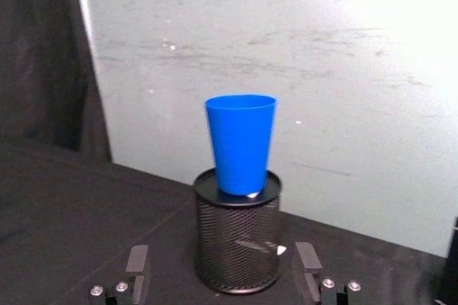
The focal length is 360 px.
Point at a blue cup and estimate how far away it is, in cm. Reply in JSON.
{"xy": [241, 119], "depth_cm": 28.9}
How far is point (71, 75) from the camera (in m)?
0.99
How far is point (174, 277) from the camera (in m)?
0.36
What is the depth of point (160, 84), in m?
0.92
